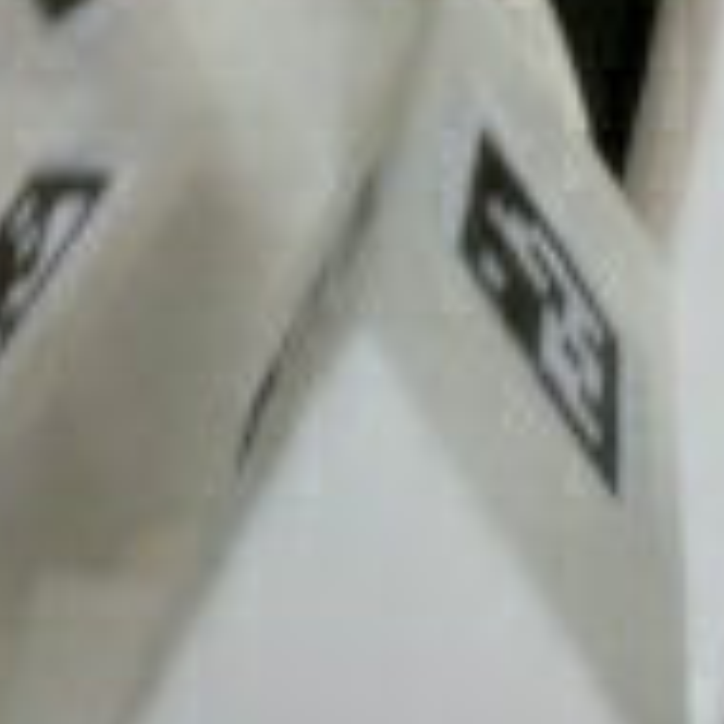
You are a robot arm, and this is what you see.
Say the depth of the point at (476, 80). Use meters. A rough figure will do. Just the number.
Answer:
0.13
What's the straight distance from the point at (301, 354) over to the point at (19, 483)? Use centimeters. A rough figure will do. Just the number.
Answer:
8
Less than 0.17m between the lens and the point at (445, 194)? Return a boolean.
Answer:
True
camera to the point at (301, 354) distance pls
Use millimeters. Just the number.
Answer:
112
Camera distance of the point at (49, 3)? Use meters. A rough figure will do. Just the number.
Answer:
0.11
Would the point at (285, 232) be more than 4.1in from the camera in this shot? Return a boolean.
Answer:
True
